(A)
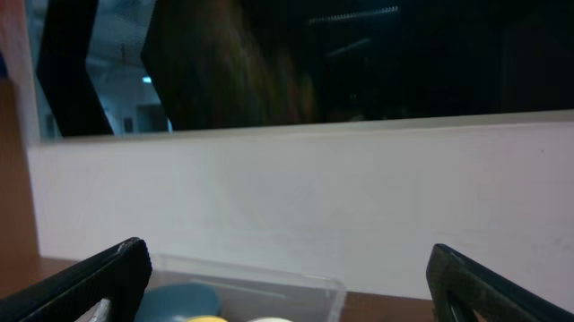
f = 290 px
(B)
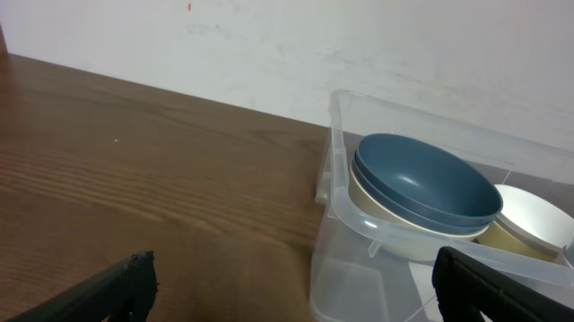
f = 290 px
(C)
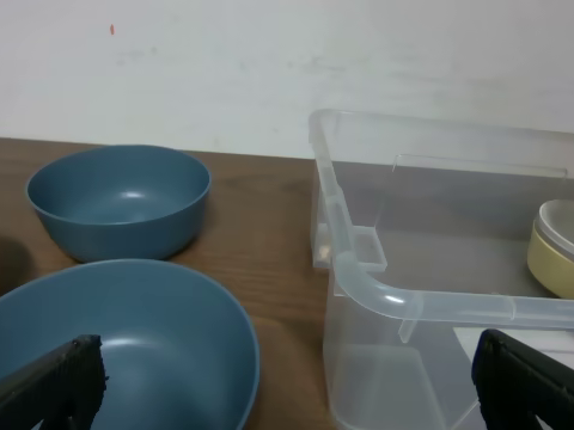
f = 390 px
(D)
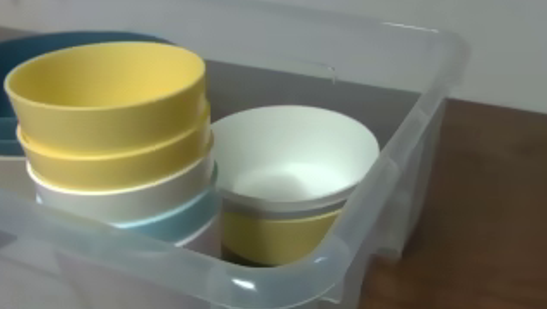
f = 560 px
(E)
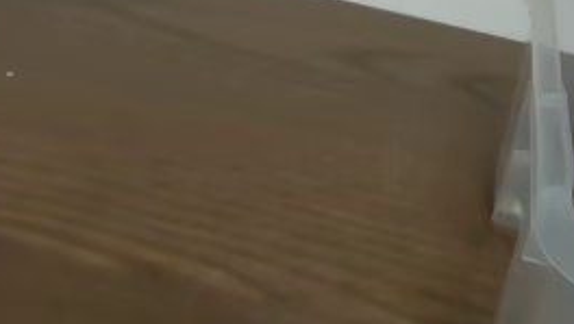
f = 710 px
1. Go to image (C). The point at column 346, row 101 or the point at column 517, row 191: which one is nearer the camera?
point at column 517, row 191
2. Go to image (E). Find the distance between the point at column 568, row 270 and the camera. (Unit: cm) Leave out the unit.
16.8
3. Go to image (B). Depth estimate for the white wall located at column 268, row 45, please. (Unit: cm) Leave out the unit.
54.4
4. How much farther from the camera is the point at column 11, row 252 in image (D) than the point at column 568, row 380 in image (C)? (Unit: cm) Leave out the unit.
16.1
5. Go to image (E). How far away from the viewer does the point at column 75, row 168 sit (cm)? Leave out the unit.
38.9
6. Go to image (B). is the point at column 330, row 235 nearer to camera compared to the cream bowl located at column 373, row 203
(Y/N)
Y
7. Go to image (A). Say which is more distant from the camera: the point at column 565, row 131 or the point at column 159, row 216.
point at column 159, row 216
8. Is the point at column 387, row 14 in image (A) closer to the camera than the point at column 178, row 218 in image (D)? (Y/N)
N
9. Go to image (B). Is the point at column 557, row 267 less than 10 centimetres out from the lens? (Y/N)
N
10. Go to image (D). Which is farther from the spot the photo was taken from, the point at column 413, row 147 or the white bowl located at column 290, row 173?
white bowl located at column 290, row 173
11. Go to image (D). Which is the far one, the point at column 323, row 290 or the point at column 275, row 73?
point at column 275, row 73
